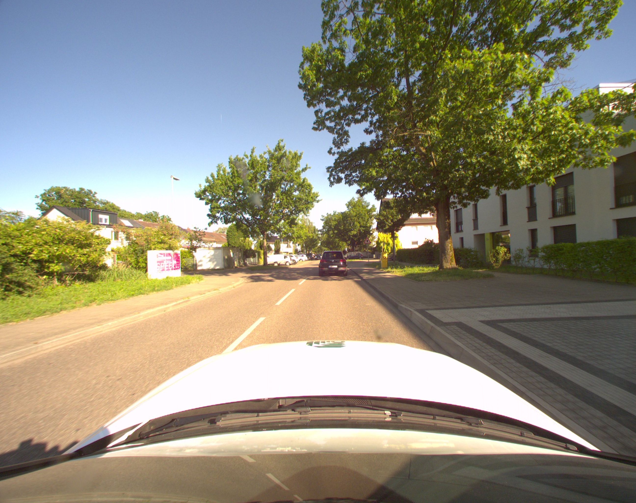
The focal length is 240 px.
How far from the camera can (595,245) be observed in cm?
801

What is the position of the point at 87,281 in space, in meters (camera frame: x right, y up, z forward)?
(-10.91, -1.44, 11.05)

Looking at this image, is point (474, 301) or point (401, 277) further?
point (401, 277)

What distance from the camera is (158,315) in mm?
6185

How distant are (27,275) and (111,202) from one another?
6417 centimetres

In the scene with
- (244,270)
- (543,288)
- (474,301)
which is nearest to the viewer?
(474,301)

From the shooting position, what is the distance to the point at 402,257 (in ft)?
96.3

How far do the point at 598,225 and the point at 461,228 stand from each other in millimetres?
11932

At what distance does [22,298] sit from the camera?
24.6 feet

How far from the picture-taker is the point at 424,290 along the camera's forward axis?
770cm

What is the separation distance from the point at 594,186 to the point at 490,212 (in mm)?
7363

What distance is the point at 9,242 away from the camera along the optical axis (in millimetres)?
6833

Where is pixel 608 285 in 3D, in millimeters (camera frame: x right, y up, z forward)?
(8149, -998, 6768)

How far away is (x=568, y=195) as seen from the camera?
13682 mm

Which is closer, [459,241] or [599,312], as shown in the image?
[599,312]

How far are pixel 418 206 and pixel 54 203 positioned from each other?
6453 centimetres

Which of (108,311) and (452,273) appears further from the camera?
(452,273)

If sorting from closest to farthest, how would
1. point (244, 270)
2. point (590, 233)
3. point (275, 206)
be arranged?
point (590, 233)
point (244, 270)
point (275, 206)

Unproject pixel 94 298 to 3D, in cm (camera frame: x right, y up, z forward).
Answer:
(-729, -154, 761)

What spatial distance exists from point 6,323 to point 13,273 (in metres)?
3.47

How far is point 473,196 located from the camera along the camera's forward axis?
1320 centimetres

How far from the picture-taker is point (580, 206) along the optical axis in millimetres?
12763

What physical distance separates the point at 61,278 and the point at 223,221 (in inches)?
672
